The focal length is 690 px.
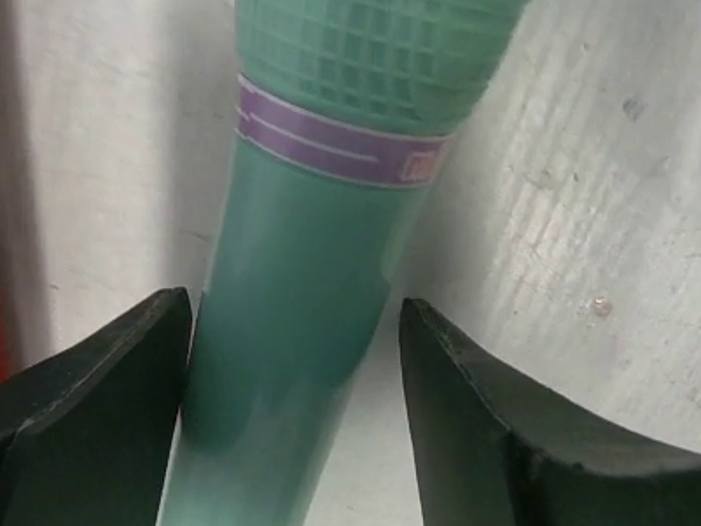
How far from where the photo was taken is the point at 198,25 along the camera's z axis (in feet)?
0.426

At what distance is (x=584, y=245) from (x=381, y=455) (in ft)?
0.231

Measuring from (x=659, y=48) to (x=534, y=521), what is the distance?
0.098 m

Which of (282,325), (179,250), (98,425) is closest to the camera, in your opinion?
(98,425)

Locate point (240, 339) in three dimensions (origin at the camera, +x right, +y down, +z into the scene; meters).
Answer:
(-0.019, 0.013, 0.121)

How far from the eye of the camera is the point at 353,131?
0.324 feet

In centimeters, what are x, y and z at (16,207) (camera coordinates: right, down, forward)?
(-7.4, -1.2, 14.9)

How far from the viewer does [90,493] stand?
8.9cm

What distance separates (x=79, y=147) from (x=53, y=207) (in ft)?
0.052

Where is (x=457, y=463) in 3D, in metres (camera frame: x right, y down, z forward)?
(0.014, 0.027, 0.094)

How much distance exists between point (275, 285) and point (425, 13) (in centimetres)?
4.9

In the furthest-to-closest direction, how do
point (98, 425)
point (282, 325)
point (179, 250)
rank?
1. point (179, 250)
2. point (282, 325)
3. point (98, 425)

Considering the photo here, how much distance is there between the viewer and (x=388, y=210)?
10.9cm

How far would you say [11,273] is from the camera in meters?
0.156

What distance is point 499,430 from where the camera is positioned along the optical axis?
0.261ft

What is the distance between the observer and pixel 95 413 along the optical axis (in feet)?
0.298

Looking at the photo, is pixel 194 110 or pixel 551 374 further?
pixel 551 374

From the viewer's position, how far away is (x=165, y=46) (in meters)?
0.132

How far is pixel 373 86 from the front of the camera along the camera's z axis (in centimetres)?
9.4

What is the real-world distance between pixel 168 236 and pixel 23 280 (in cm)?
3.8

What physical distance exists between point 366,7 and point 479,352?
55 mm

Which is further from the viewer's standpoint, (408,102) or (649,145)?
(649,145)
